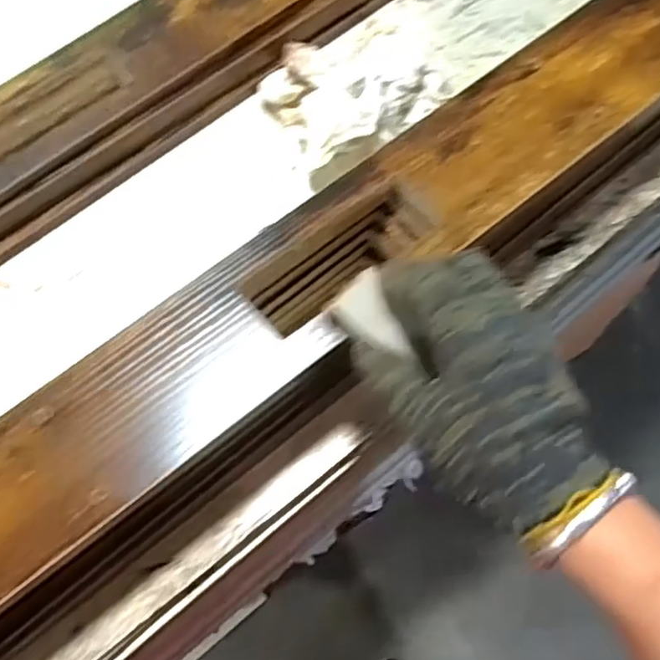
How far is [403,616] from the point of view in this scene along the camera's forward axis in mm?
1289

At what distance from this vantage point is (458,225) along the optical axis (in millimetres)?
414

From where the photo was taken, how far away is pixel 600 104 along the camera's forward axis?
459mm

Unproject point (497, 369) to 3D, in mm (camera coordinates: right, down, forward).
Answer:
(76, 19, 312)

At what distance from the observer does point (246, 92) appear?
57.7 centimetres

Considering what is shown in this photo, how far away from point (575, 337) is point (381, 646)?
775 millimetres

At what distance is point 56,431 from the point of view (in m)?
0.346

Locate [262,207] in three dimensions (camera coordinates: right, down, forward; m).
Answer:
(-0.056, -0.097, 0.545)

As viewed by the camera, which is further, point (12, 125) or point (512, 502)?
point (12, 125)

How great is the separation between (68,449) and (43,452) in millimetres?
13

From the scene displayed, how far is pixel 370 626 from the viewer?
1295 mm

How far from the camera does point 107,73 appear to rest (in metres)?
0.535

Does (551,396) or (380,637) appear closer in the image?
(551,396)

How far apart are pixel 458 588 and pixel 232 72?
103.3 centimetres

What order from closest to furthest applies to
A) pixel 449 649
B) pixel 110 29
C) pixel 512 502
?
pixel 512 502 → pixel 110 29 → pixel 449 649

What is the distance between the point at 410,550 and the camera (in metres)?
1.279

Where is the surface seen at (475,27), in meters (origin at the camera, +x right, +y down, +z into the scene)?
(0.127, -0.266, 0.632)

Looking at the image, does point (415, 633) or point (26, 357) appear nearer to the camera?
point (26, 357)

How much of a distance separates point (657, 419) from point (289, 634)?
3.085 ft

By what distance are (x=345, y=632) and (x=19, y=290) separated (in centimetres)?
104.7

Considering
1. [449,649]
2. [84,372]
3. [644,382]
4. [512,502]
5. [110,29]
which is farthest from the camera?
[644,382]

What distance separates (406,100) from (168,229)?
0.689ft

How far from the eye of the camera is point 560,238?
0.531 meters
